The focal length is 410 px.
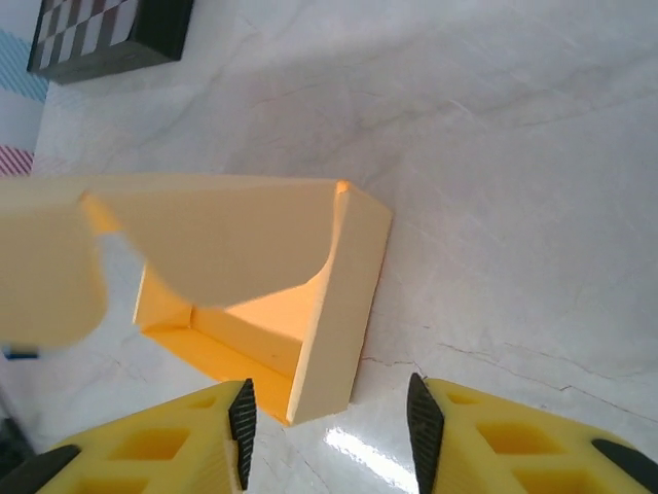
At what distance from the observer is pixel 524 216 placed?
16.3cm

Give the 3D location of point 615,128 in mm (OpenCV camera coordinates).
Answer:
(107, -44, 147)

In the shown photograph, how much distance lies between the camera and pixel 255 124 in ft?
0.930

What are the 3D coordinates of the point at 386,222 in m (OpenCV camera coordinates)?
(0.030, -0.013, 0.199)

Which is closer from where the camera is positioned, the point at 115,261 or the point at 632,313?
the point at 632,313

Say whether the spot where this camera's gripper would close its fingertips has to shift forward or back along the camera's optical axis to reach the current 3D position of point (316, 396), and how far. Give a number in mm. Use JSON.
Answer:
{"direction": "forward", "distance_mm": 84}

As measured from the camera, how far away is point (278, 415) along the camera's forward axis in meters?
0.175

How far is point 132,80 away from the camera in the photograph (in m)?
0.433

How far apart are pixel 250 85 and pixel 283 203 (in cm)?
18.8

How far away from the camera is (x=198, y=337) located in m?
0.276

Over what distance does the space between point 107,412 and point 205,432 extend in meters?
0.365

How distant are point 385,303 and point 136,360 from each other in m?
0.250

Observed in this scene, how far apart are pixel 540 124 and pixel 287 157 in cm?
14.6

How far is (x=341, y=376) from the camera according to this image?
19.0cm

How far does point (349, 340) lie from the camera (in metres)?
0.189

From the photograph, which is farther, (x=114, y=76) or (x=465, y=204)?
(x=114, y=76)

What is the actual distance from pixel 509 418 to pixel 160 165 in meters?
0.360

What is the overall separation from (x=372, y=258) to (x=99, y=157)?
1.320 ft

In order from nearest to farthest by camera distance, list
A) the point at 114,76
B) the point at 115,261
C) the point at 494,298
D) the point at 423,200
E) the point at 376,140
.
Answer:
the point at 494,298, the point at 423,200, the point at 376,140, the point at 115,261, the point at 114,76

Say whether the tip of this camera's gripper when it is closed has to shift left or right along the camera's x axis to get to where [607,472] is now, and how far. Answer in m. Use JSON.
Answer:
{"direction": "right", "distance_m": 0.037}

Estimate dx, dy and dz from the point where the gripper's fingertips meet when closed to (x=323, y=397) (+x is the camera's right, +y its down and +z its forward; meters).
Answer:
(-0.002, 0.032, 0.088)

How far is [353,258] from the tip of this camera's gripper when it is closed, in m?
0.093

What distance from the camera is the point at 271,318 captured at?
24.4 centimetres

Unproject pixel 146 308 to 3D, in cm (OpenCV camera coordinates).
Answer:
(-11.6, 3.9, 26.3)

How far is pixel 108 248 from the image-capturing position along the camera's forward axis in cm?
41.0

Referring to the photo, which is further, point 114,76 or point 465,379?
point 114,76

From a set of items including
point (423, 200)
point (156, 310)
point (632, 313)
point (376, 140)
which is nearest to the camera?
point (632, 313)
